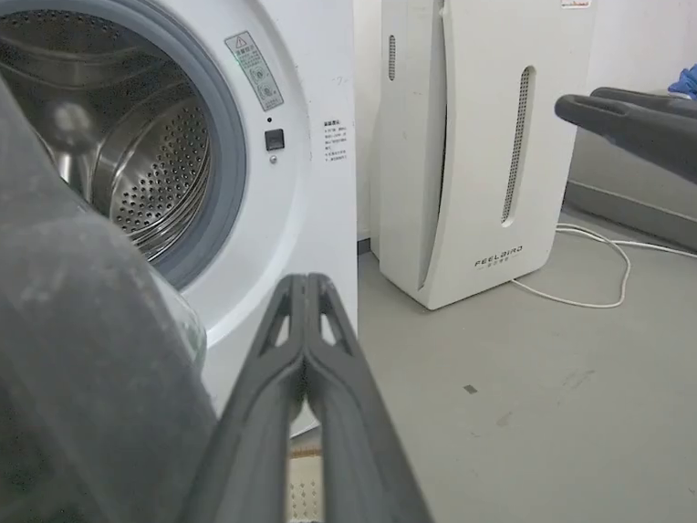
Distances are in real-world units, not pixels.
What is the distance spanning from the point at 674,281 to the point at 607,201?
0.368 metres

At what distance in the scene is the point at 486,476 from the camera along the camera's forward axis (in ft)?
2.172

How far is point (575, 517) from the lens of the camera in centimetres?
60.5

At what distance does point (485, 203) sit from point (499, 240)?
0.389 feet

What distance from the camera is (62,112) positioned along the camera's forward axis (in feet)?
2.231

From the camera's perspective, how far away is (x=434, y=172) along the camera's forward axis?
34.74 inches

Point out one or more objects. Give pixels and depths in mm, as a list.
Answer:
- machine (299, 172): 523 mm

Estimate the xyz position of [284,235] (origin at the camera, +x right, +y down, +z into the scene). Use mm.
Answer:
(-81, -32, 549)

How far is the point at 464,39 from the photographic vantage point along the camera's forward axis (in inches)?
29.42

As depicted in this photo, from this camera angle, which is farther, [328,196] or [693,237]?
[693,237]

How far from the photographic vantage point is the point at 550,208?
105.0 cm

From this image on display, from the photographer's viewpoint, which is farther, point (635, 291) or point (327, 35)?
point (635, 291)

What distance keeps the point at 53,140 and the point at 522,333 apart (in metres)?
0.939

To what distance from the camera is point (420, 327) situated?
978 millimetres

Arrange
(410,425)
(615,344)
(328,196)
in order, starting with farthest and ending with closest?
1. (615,344)
2. (410,425)
3. (328,196)

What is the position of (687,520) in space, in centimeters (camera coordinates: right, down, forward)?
(44.3, 33.9, 59.7)

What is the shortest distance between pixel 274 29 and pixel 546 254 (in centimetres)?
91.8

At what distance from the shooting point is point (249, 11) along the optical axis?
426mm
